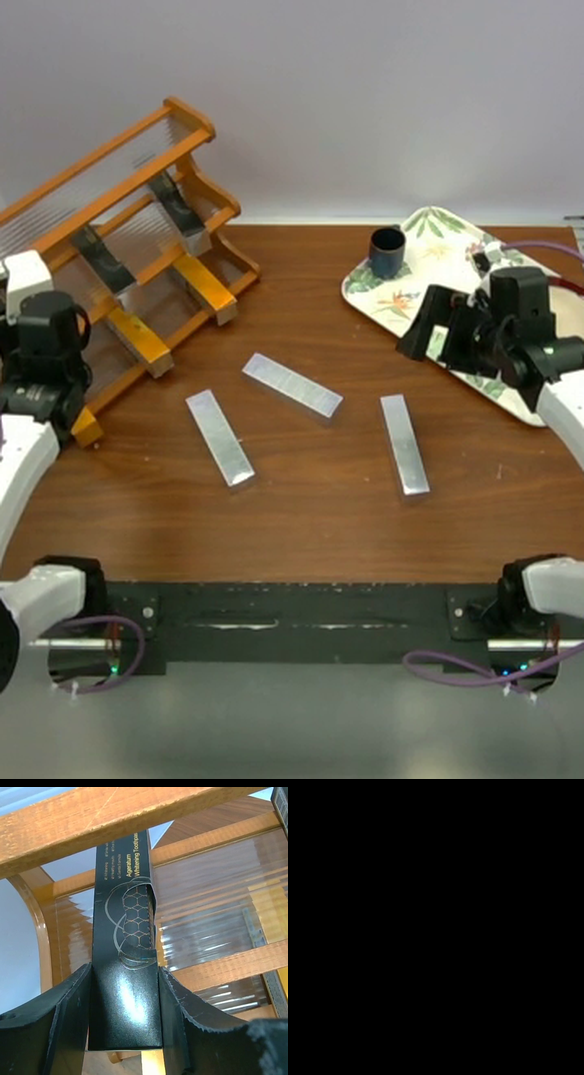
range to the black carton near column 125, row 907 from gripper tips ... 4 cm
